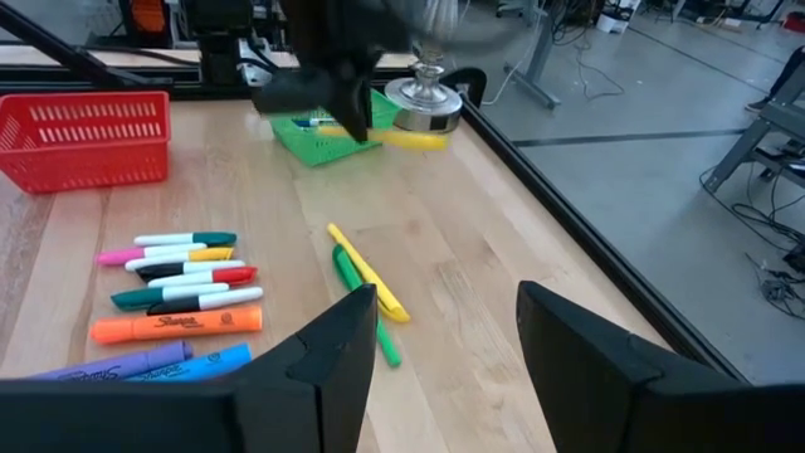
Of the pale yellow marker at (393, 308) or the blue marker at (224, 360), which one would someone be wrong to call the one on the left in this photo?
the pale yellow marker

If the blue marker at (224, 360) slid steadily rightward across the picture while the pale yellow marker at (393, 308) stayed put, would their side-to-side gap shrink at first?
yes

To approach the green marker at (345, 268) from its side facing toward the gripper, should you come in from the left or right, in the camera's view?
right

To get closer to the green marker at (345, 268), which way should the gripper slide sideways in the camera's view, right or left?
left

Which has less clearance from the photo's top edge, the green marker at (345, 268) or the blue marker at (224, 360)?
the green marker

